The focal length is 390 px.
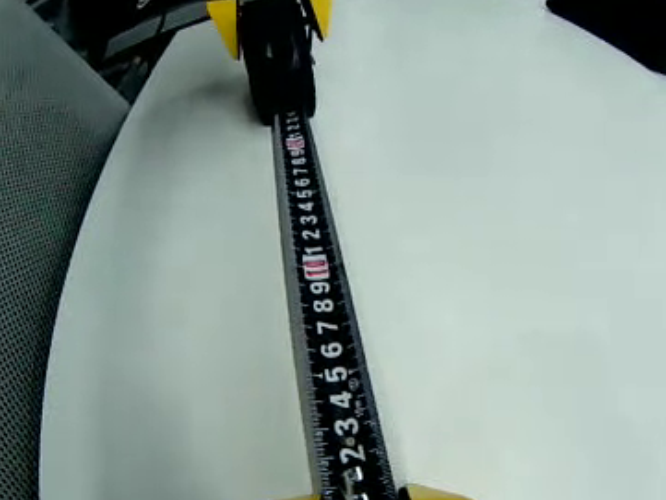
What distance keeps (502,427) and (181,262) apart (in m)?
0.170

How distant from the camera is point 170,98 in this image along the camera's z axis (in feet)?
1.099

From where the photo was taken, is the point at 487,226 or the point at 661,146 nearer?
the point at 487,226

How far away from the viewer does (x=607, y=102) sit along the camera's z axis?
0.273 m

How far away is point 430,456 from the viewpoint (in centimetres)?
12.3

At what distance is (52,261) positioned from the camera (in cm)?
23.3

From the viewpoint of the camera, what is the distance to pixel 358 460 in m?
0.116

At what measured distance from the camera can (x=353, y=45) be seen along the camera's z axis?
1.172 ft

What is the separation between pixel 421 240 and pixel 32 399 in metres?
0.244

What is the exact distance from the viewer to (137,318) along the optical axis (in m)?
0.177

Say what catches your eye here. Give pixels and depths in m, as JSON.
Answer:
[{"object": "case", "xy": [277, 72], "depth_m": 0.237}, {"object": "blade", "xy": [321, 316], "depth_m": 0.155}]

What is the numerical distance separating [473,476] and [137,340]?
0.159 meters

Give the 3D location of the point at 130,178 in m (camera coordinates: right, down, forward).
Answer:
(-0.148, -0.057, 0.258)

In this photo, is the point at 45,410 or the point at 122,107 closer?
the point at 45,410

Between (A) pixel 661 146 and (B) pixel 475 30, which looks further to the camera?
(B) pixel 475 30

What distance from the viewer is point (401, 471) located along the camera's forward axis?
0.397 feet

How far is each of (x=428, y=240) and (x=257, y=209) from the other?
94 mm

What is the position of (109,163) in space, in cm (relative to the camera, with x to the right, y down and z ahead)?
(-18.2, -7.7, 27.9)
